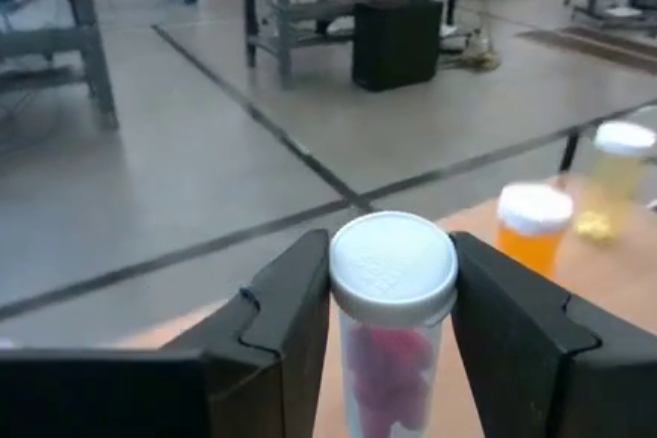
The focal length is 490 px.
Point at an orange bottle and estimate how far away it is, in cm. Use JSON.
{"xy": [532, 227], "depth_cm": 17.5}
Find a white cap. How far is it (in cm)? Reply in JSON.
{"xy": [391, 269], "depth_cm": 9.5}
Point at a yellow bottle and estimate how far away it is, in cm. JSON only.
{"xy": [616, 174], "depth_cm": 24.6}
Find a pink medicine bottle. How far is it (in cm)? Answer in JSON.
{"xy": [391, 310], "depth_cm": 9.0}
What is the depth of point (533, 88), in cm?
334.8
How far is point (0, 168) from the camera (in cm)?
224.8
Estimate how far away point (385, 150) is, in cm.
250.8
